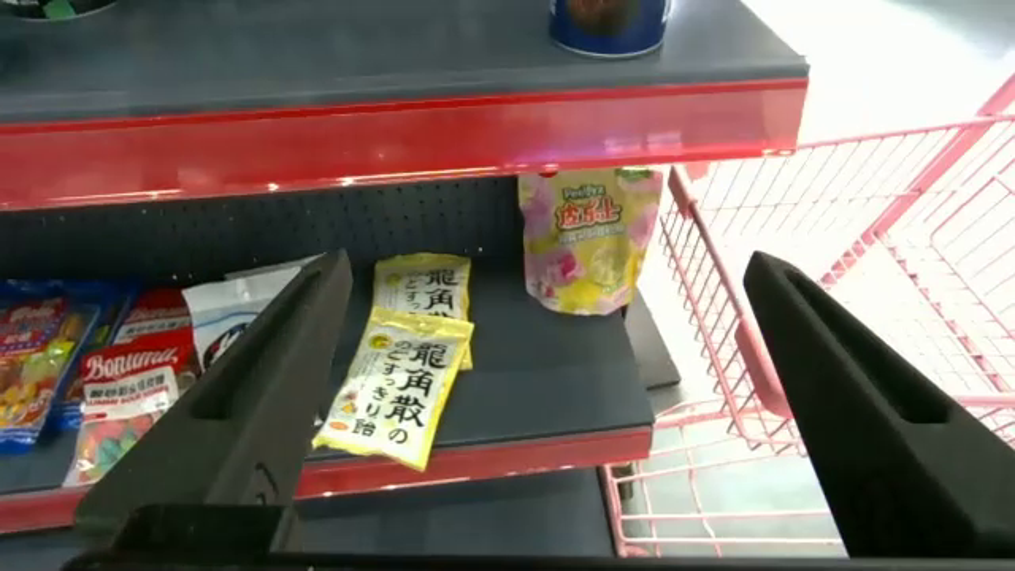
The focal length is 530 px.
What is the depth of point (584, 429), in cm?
59.1
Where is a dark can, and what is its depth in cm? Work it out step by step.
Pixel: (605, 29)
Edges: (551, 28), (663, 28)
Size in pixels = 663 - 551 = 112 px
Physical size ≈ 6.0 cm
Distance from the camera = focal length · physical size / size in pixels = 530 · 6.0 / 112 = 28.4 cm
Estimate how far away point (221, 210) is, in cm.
67.0
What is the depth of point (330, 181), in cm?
27.1
